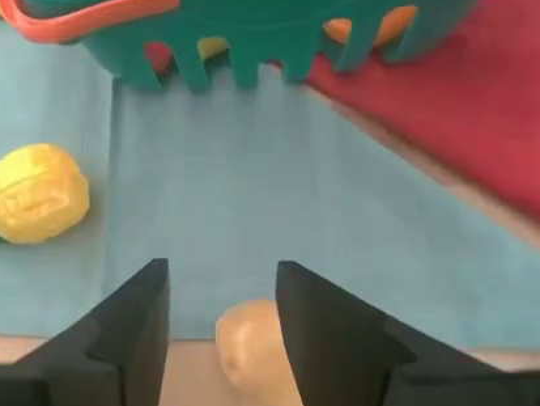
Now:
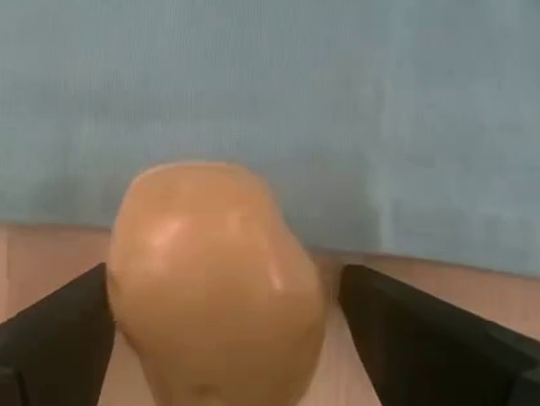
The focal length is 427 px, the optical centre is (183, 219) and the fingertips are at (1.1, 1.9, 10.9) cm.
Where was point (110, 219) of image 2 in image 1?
[212, 333]
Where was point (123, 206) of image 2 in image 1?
[213, 330]
